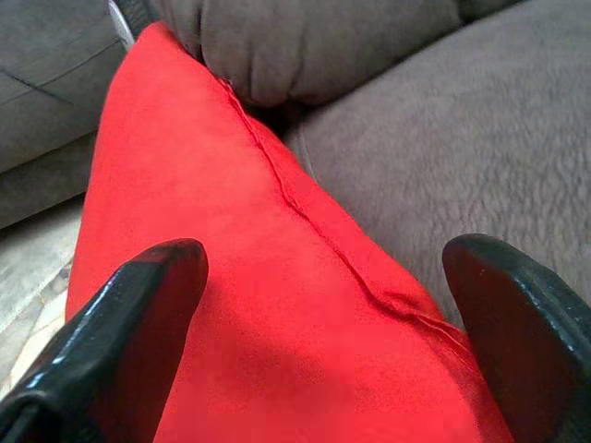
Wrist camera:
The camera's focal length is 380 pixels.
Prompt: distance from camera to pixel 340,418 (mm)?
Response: It's about 91mm away.

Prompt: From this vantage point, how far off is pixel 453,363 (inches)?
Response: 3.7in, roughly.

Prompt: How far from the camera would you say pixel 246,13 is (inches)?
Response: 7.5in, roughly.

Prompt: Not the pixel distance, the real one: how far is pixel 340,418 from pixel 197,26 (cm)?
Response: The distance is about 20.7cm.

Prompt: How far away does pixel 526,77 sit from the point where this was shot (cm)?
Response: Around 15.0cm.

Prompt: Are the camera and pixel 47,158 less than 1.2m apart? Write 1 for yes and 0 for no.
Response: 1

